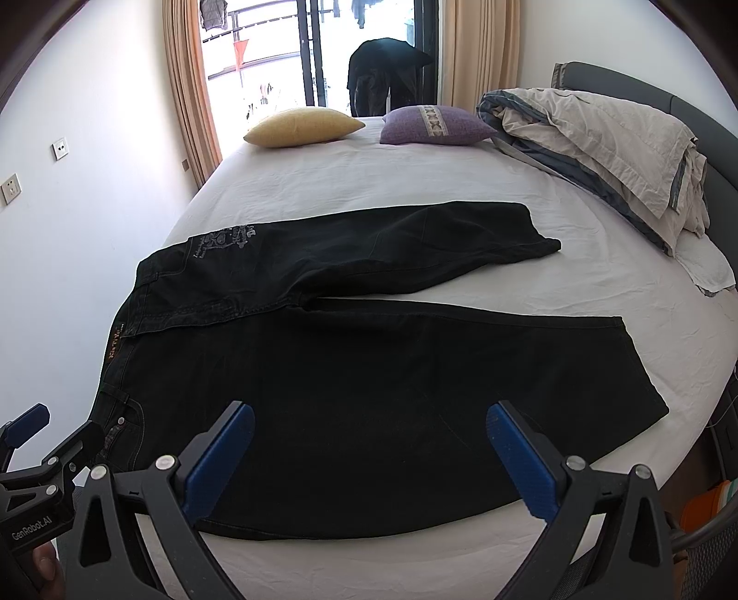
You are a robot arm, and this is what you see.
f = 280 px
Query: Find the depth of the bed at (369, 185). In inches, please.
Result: 22.8 inches.
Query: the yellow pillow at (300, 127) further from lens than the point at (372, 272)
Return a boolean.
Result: True
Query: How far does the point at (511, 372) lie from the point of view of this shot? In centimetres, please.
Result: 27.7 centimetres.
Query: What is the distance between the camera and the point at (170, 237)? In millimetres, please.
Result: 457 millimetres.
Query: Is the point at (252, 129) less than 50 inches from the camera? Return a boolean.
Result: True
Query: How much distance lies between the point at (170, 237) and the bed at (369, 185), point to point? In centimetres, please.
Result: 44.1 centimetres.
